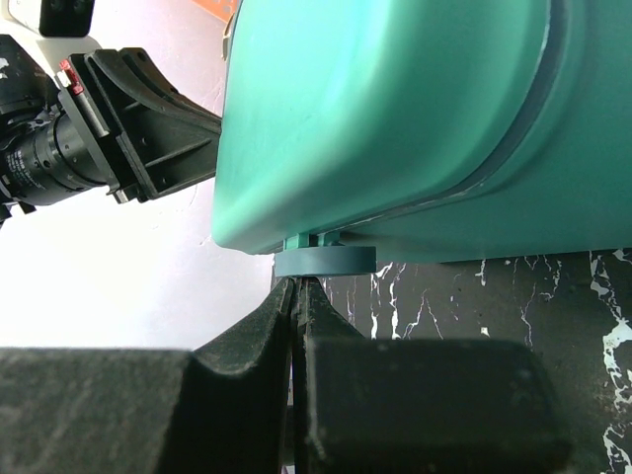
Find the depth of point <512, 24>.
About 5.8 cm.
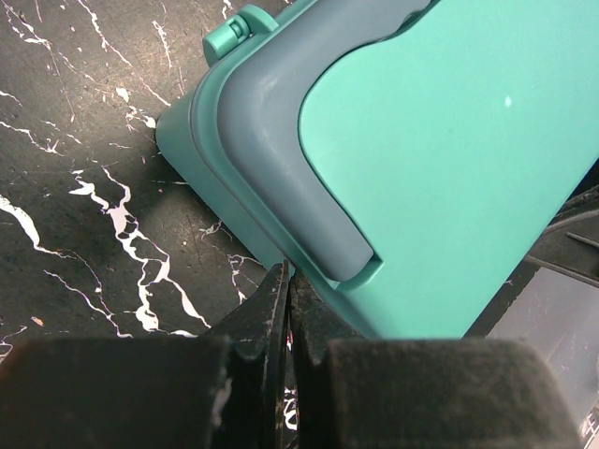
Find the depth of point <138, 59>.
About 22.0 cm.
